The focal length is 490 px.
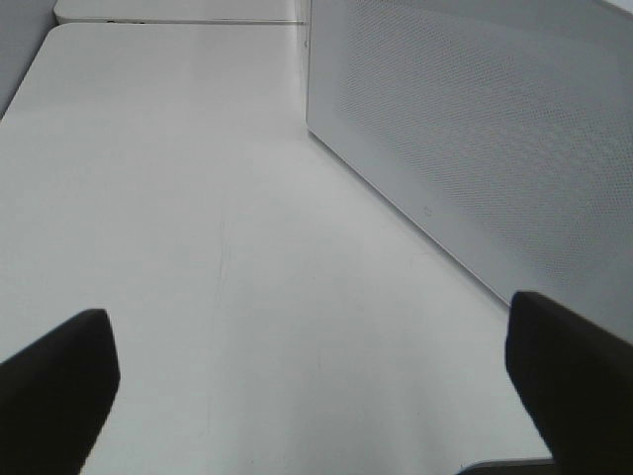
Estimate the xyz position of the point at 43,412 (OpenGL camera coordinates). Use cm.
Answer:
(-5.0, -3.6, -9.1)

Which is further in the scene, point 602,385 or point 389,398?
point 389,398

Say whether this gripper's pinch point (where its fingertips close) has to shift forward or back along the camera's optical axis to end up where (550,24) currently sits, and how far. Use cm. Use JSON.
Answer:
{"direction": "forward", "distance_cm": 15.0}

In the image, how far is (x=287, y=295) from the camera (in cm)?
40.6

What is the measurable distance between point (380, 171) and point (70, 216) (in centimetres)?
29.3

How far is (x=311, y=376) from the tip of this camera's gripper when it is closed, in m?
0.26

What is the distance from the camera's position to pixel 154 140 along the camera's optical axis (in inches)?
20.80

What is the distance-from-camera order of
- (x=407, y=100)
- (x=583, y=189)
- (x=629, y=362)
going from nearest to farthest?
(x=629, y=362), (x=583, y=189), (x=407, y=100)

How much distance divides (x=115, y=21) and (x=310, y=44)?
1.208 feet

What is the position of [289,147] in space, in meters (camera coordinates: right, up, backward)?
(-0.027, 0.073, -0.521)

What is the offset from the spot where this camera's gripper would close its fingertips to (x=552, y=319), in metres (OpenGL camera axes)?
(0.050, 0.010, 0.018)

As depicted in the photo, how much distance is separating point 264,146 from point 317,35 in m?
0.13

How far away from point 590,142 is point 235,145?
344 millimetres

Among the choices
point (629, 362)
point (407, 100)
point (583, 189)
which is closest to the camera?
point (629, 362)

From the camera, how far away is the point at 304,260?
0.43 m

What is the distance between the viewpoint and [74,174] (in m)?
0.49

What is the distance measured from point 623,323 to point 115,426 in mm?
344

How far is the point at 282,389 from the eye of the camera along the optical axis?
35.6cm

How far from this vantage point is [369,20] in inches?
15.17

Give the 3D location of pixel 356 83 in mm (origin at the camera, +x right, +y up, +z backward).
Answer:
(37, 117, -433)

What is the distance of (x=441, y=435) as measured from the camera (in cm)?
33.7

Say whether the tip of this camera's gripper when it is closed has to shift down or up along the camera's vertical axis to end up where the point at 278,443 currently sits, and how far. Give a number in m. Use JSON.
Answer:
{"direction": "down", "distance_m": 0.122}

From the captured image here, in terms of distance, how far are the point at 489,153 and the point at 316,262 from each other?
169mm

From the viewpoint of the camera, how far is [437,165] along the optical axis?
1.294ft

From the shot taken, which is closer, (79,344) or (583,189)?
(79,344)

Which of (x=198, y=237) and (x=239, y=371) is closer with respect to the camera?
(x=239, y=371)

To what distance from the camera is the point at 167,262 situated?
1.398 ft
